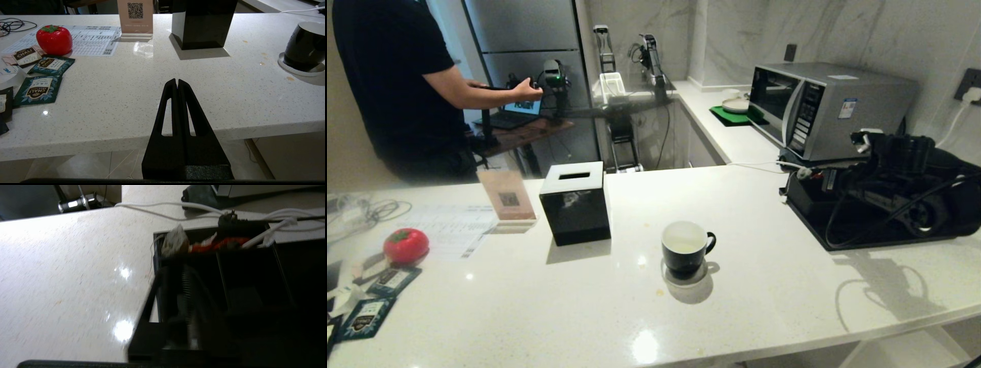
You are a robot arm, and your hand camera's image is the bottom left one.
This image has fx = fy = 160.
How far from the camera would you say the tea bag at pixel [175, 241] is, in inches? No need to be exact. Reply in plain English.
8 in from the camera.
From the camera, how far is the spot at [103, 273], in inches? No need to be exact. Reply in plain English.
Roughly 12 in.
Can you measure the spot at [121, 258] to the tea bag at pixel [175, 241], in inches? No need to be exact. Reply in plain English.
Roughly 6 in.
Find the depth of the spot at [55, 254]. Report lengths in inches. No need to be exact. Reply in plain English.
14 in.
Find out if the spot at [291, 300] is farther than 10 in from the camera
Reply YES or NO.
NO.
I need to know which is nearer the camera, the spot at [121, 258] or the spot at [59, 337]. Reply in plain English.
The spot at [59, 337] is nearer.
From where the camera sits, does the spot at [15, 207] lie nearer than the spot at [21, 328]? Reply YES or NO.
NO.
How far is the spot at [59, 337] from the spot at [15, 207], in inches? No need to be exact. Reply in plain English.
It comes to 64 in.
